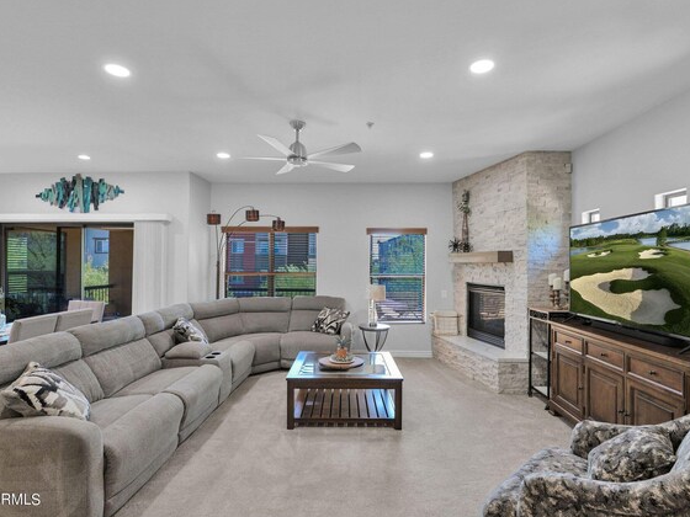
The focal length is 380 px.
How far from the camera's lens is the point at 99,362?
3.14 m

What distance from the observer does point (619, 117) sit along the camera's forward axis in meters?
3.48

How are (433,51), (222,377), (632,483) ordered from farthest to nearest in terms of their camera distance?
(222,377)
(433,51)
(632,483)

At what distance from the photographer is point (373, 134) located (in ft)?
13.0

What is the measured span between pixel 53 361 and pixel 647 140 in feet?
16.8

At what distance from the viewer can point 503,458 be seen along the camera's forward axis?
9.69ft

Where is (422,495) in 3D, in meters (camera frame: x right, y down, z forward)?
(0.50, 1.54, 2.46)

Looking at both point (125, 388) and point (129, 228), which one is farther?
point (129, 228)

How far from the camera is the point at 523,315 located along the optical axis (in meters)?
4.66

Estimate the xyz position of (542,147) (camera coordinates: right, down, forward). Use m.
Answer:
(2.27, -1.28, 4.36)

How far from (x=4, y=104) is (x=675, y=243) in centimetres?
543

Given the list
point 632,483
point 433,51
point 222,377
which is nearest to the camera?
point 632,483

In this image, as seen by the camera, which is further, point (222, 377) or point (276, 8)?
point (222, 377)

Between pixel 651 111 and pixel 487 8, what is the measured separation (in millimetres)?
2314

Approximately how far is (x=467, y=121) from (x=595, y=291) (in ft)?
6.38

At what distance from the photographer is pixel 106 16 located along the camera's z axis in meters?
2.10

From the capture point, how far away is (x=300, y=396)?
13.6ft

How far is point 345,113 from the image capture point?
342cm

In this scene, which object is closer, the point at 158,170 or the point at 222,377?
the point at 222,377

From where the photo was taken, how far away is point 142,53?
8.13 feet

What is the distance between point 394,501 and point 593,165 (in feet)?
12.7

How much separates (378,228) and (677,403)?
4.44 meters

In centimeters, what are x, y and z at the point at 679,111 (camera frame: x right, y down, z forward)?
(267, -117, 302)
